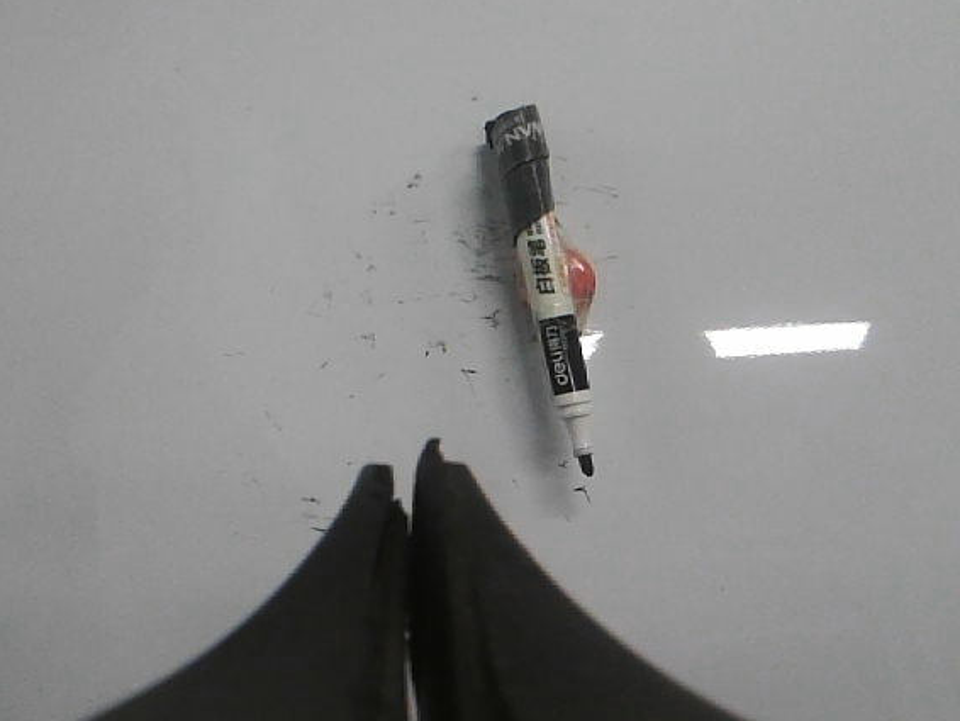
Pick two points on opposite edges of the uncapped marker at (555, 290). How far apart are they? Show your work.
Physical span: about 1.6 cm
Opposite edges: (528, 298), (571, 287)
Span in pixels = sqrt((571 - 528)^2 + (298 - 287)^2) = 44 px
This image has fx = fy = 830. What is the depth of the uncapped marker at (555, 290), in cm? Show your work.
Depth = focal length * physical span / span in pixels = 830 * 1.6 / 44 = 30.2 cm
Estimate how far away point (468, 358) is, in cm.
32.9
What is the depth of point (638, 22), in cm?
33.4
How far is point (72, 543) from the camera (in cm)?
33.8
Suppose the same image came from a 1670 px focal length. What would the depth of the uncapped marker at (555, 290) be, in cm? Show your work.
Depth = focal length * physical span / span in pixels = 1670 * 1.6 / 44 = 60.7 cm
